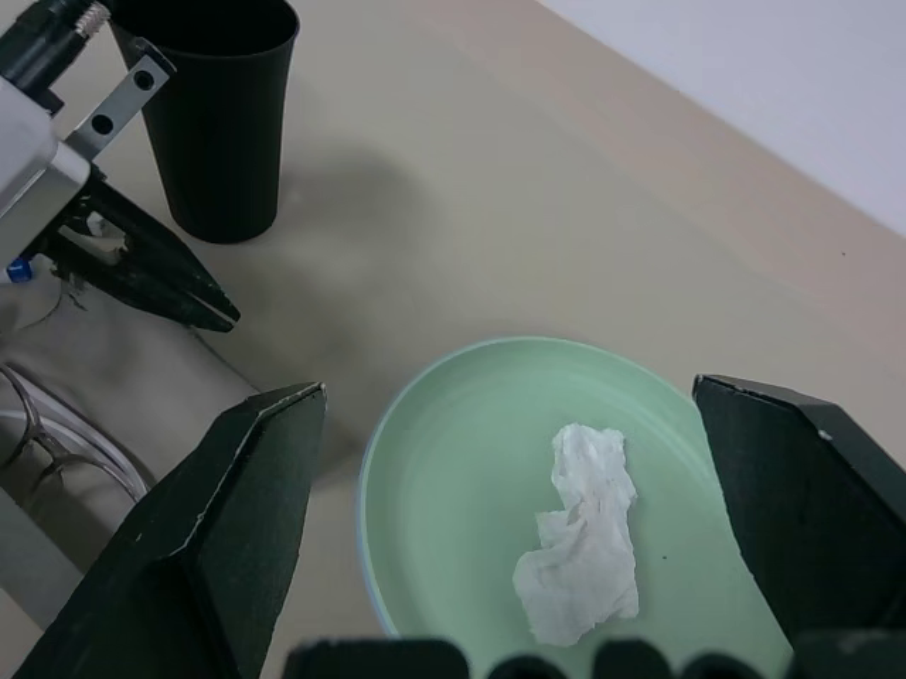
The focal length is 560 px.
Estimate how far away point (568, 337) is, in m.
0.330
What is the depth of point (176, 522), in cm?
6.0
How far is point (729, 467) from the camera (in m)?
0.090
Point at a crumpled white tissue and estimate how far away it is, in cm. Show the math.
Location: (579, 529)
Endpoints: (573, 423), (576, 642)
Apparent span = sqrt((576 - 573)^2 + (642 - 423)^2) = 219 px
True span ≈ 9.6 cm
Distance = focal length * true span / apparent span = 560 * 9.6 / 219 = 24.5 cm
